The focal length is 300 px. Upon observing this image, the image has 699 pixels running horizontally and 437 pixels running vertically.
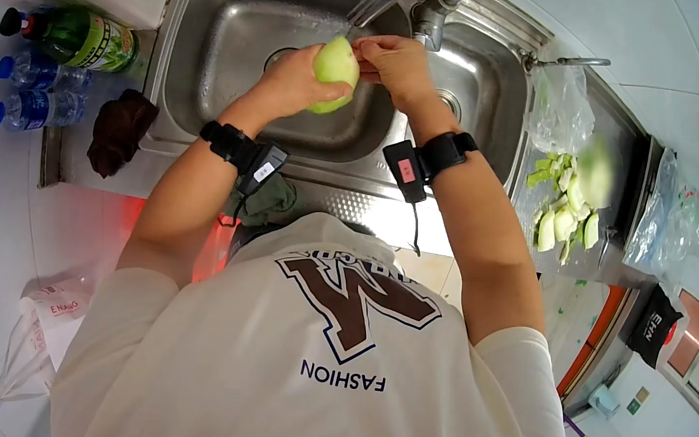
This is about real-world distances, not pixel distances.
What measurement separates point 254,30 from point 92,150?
16.70 inches

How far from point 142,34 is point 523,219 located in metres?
0.892

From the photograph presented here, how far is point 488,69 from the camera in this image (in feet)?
1.959

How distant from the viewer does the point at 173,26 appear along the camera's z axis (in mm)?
362

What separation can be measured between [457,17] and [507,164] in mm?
348

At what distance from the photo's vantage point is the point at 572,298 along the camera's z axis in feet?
3.731

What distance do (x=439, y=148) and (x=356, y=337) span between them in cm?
20.9

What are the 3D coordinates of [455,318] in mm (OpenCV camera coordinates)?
(103, 94, 264)

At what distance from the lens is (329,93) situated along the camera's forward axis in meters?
0.339

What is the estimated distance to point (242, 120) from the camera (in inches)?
11.87

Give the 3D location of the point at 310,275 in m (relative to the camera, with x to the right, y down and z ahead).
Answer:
(-0.036, 0.053, 0.276)

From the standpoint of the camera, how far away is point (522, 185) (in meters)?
0.576

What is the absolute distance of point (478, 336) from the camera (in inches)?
9.85

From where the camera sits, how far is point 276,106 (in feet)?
1.026

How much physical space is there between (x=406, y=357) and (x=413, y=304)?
62mm

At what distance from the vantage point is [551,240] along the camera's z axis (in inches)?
23.56

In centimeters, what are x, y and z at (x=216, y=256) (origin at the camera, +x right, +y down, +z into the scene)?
(-30.8, 8.8, 65.0)
